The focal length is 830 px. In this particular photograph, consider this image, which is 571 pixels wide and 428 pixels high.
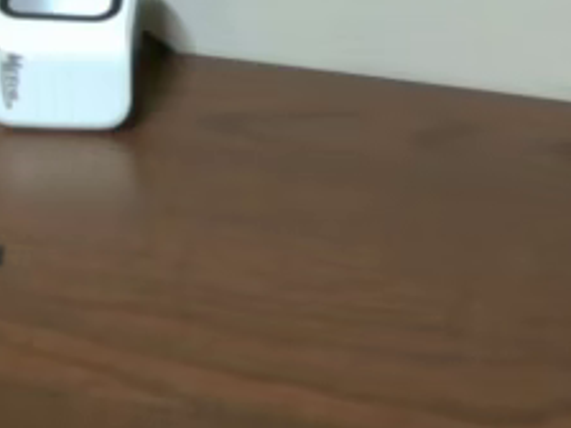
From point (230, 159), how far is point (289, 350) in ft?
0.535

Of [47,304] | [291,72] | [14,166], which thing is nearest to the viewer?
[47,304]

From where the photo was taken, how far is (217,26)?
59.5cm

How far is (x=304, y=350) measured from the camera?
35.3 cm

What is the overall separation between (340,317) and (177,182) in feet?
0.460

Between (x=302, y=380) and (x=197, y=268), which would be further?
(x=197, y=268)

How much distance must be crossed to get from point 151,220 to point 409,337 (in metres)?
0.150

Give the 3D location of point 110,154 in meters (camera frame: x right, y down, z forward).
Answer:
(-0.099, -0.035, 0.486)

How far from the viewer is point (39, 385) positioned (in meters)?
0.334

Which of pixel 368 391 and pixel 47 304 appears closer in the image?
pixel 368 391

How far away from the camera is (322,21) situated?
57.6 cm

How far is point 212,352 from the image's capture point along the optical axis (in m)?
0.351

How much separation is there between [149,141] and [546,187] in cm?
23.6

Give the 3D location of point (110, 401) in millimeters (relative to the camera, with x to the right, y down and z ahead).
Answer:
(-66, 72, 326)

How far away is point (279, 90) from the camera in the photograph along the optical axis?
568mm

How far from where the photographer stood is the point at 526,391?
336 mm

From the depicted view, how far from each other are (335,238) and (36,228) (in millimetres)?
149

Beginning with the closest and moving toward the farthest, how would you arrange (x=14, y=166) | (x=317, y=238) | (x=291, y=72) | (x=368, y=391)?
(x=368, y=391) → (x=317, y=238) → (x=14, y=166) → (x=291, y=72)

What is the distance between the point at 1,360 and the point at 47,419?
0.132ft

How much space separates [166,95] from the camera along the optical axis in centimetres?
55.3

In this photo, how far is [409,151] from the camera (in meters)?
0.502

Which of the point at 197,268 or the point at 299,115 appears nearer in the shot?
the point at 197,268

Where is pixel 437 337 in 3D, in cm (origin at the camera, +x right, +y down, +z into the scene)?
(6.8, 5.4, 36.1)
